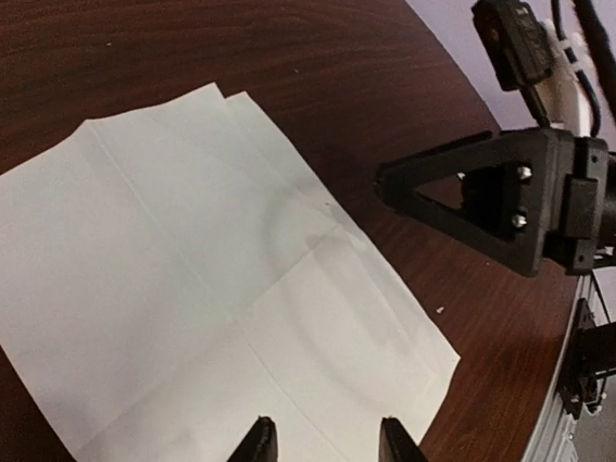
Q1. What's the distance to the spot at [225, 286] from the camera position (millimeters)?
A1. 185 mm

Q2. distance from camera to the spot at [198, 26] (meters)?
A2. 0.246 m

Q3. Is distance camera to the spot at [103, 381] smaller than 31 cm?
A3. yes

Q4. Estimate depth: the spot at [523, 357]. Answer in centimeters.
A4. 30.7 cm

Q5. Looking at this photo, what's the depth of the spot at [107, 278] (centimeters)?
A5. 15.4 cm

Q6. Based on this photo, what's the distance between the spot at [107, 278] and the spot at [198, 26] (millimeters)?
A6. 202 mm

